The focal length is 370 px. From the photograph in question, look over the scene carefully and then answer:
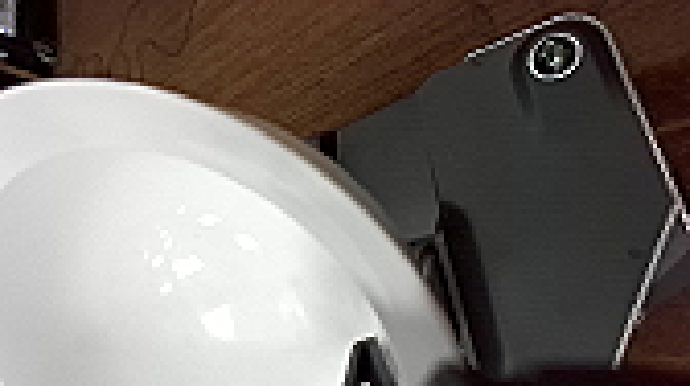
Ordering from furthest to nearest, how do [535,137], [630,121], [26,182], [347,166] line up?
[347,166] > [535,137] > [630,121] > [26,182]

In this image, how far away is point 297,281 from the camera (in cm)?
14.1

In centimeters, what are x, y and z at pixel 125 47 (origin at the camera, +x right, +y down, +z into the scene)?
(-73.8, -49.3, 125.0)

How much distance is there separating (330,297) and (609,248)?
1.160 feet

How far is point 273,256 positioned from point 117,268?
2.56 inches

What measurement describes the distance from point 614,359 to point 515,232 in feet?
0.48

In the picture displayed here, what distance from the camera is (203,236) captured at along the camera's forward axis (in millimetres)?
143

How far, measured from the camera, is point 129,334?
0.15 m

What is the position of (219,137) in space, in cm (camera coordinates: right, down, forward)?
(-3.6, -1.6, 10.8)

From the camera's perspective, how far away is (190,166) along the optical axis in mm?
133

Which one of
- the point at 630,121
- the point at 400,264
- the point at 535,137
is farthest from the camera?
the point at 535,137

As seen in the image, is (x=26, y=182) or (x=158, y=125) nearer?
(x=158, y=125)

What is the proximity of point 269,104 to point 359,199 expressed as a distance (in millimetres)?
822

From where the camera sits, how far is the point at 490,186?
0.45 metres

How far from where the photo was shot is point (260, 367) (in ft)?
0.49

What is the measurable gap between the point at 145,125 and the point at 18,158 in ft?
0.18

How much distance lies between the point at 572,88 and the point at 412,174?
225mm

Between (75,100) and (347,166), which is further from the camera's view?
(347,166)

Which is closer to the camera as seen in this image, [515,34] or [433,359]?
[433,359]

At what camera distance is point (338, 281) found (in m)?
0.14

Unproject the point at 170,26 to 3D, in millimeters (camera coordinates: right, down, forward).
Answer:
(-510, -490, 1089)

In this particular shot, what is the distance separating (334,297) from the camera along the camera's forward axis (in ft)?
0.46

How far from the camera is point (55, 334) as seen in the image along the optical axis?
152 mm
